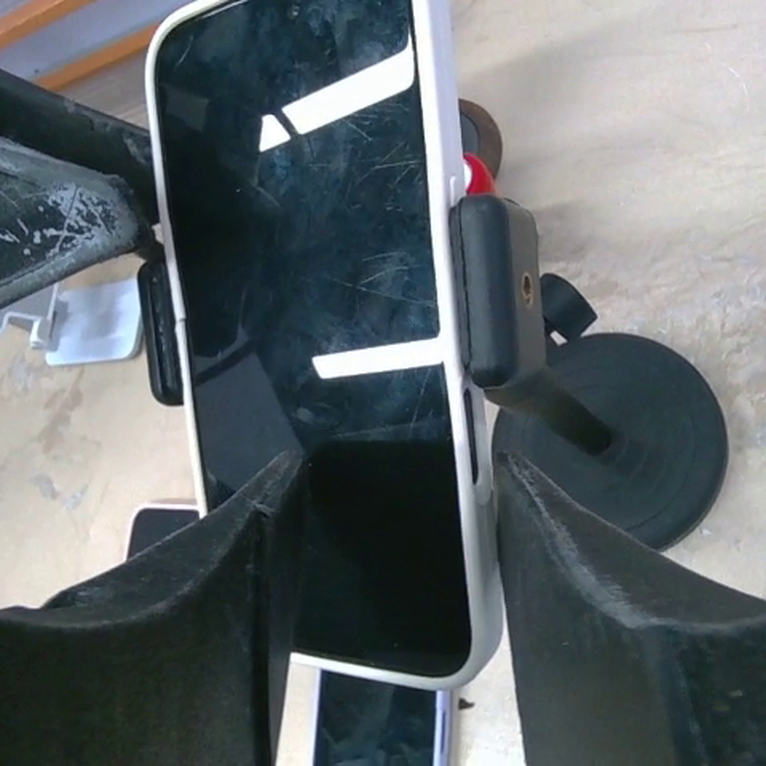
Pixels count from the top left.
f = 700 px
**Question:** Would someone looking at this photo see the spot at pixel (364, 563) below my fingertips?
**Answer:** Yep.

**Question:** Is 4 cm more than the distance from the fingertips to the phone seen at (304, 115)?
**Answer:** nope

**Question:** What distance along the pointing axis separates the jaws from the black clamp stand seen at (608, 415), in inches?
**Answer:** To be level with the black clamp stand seen at (608, 415), the gripper must still advance 4.7 in.

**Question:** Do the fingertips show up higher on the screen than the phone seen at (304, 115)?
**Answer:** Nope.

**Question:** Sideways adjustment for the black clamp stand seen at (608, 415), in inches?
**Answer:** Measured sideways from the fingers, the position of the black clamp stand seen at (608, 415) is 3.8 in to the right.

